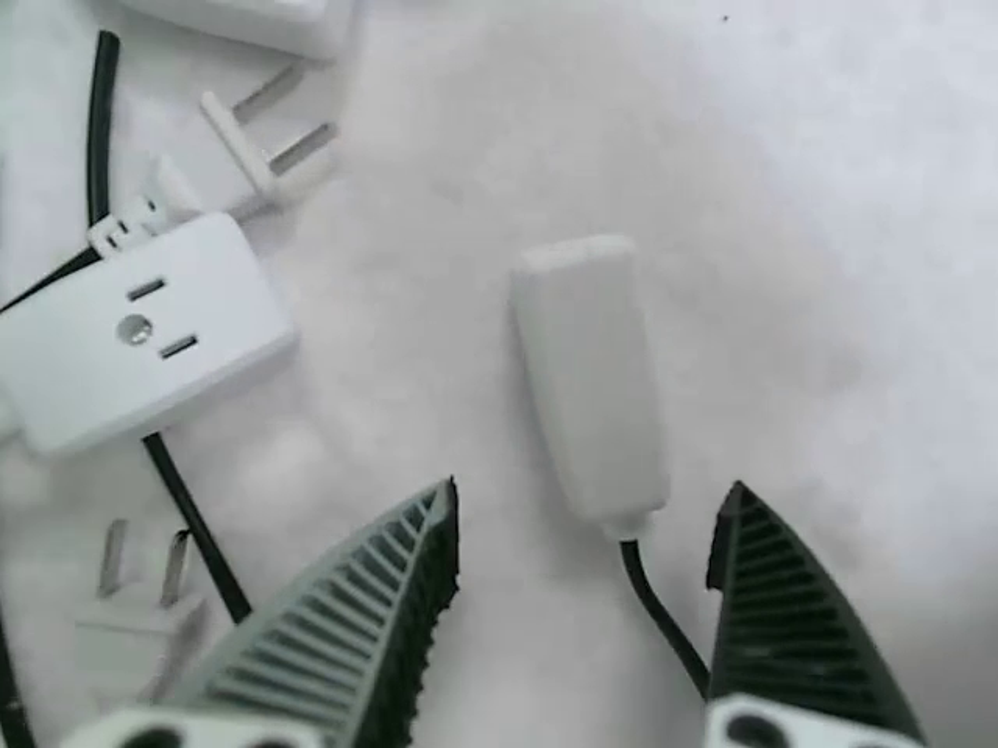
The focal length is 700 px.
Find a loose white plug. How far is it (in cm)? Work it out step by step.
Location: (582, 365)
Opposite edges: (566, 242), (616, 540)
Size in the image = sqrt((616 - 566)^2 + (540 - 242)^2) = 302 px
Actual size ≈ 6.7 cm
Distance = focal length * actual size / size in the image = 700 * 6.7 / 302 = 15.5 cm
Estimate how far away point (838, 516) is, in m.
0.155
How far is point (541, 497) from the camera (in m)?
0.161
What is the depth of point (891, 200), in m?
0.152
